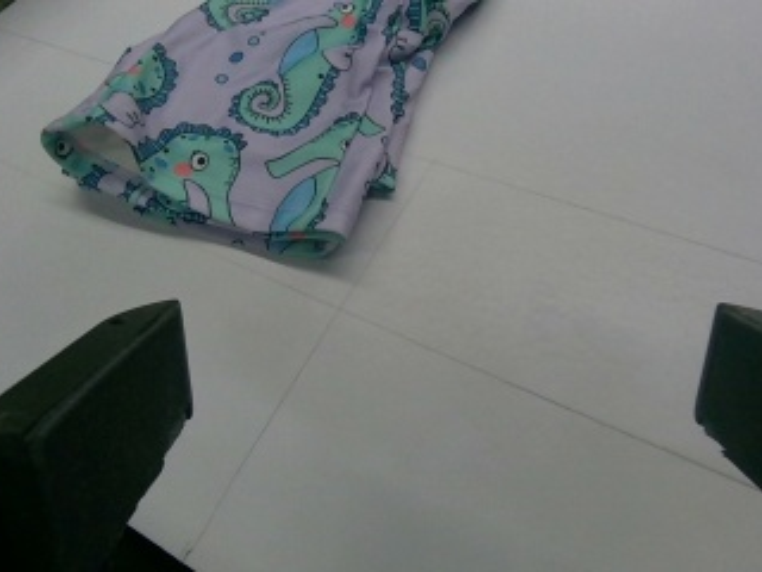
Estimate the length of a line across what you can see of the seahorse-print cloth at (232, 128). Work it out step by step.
Physical size: about 16.4 cm
Opposite edges: (44, 128), (403, 128)
Apparent size = 403 - 44 = 359 px
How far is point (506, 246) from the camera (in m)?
0.230
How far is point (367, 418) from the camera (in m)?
0.197
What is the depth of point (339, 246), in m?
0.239
